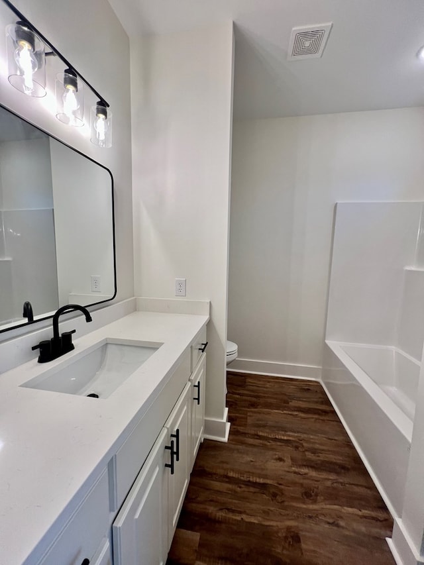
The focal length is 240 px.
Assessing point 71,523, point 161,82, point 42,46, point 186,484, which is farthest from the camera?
point 161,82

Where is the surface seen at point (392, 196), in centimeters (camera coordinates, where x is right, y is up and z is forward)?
(168, 80, 226)

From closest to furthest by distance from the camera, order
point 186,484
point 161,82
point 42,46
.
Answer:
point 42,46 → point 186,484 → point 161,82

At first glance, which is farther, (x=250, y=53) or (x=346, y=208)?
(x=346, y=208)

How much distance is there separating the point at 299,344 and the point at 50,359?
2.31 meters

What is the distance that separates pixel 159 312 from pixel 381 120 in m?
2.61

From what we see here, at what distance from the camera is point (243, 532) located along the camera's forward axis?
1164mm

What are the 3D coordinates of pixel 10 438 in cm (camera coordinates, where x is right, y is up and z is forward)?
(-46, -35, 55)

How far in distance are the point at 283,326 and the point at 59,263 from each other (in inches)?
85.1

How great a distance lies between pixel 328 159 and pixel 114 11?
1965 millimetres

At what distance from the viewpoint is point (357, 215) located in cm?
229

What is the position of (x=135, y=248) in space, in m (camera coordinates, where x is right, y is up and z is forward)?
(-0.54, 0.24, 1.71)

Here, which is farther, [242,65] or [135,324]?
[242,65]

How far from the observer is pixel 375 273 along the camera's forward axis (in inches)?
91.0

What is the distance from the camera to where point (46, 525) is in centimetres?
37

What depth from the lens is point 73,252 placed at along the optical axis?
47.4 inches

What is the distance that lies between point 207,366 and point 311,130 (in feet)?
7.80

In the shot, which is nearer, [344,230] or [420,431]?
[420,431]

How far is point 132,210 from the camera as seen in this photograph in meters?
1.69

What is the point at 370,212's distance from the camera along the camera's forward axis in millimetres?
2268

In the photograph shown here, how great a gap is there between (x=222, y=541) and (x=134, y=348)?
0.98 meters

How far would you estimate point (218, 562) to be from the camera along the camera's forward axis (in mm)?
1051

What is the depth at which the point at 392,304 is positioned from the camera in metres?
2.30
